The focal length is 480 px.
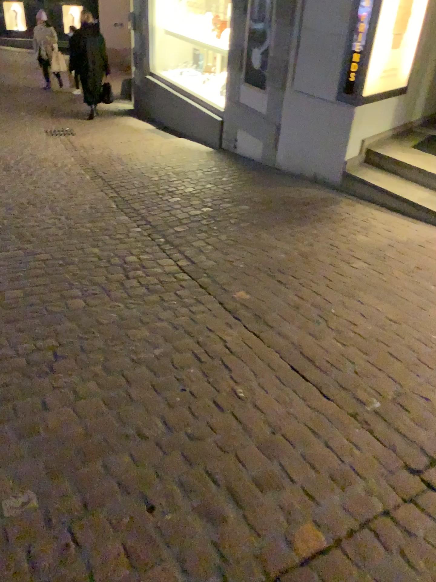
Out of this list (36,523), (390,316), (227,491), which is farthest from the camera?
(390,316)

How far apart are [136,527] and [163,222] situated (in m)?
2.56

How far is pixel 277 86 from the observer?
460 cm

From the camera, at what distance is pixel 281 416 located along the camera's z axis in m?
1.84

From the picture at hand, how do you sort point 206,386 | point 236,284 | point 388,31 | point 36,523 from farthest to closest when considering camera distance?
point 388,31 > point 236,284 > point 206,386 > point 36,523

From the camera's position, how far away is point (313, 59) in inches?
163

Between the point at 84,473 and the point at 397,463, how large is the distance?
106cm

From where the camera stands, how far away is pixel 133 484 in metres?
1.51

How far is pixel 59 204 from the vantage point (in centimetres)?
391

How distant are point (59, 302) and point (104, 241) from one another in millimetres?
890

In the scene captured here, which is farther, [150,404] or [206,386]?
[206,386]

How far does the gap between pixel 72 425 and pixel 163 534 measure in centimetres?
55

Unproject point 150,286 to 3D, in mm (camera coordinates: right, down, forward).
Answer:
(-382, 10, 2729)

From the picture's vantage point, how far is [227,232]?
349 cm

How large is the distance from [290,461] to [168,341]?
844 millimetres

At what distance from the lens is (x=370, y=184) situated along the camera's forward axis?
12.9 ft

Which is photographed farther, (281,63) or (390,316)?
(281,63)

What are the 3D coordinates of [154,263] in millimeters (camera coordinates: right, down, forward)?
(-393, -131, 3012)

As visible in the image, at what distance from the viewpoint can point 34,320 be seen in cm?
233

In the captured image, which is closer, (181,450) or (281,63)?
(181,450)

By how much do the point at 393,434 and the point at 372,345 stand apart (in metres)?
0.55

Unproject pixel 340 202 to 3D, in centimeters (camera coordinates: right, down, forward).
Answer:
(102, -68, 396)

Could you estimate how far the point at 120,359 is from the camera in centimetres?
209
